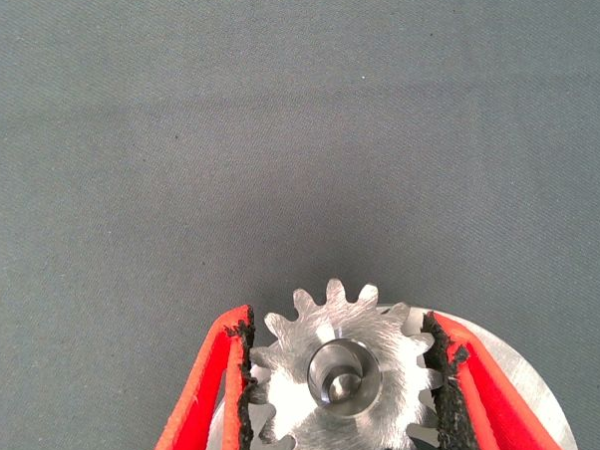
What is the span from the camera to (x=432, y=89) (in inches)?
5.74

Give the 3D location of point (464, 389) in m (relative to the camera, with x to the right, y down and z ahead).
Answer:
(0.031, 0.031, 0.071)

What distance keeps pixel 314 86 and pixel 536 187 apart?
0.09 meters

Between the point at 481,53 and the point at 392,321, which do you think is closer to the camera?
the point at 392,321

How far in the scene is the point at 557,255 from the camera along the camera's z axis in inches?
5.69

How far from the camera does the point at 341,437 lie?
76mm

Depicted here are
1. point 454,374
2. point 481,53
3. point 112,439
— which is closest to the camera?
point 454,374

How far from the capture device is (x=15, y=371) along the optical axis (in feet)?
0.41

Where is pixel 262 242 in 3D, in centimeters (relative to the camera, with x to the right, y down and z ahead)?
(-1.3, 0.6, 13.7)

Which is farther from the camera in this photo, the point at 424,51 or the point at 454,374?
the point at 424,51

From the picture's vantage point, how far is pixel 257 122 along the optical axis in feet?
0.46

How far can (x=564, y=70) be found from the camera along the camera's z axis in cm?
15.1

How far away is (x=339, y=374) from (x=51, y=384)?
0.10m

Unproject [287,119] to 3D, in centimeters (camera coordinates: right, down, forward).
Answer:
(-0.5, -3.8, 14.0)

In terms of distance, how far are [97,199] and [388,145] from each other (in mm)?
105

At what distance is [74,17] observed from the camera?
136 millimetres

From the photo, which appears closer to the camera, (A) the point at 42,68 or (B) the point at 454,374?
(B) the point at 454,374

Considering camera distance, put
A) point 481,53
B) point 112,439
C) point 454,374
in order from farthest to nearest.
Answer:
point 481,53 → point 112,439 → point 454,374

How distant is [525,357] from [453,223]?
0.06 m

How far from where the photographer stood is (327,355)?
8.0cm

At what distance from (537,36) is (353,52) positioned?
7.4 centimetres

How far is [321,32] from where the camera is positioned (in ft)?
0.47

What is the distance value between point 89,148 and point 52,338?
0.215ft
